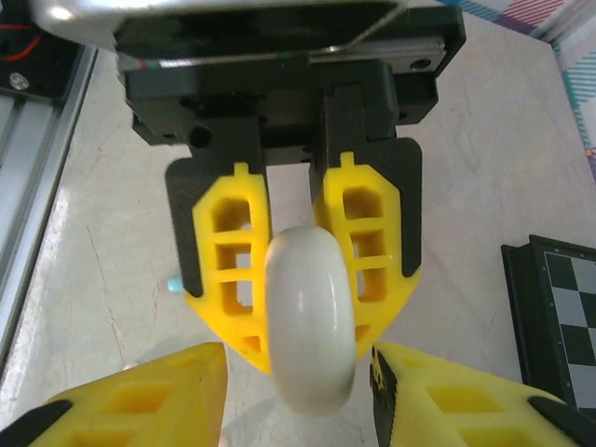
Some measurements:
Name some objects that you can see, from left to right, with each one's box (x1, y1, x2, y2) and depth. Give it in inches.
small blue object: [167, 275, 183, 293], 11.9 in
black checkered board: [544, 249, 596, 413], 16.3 in

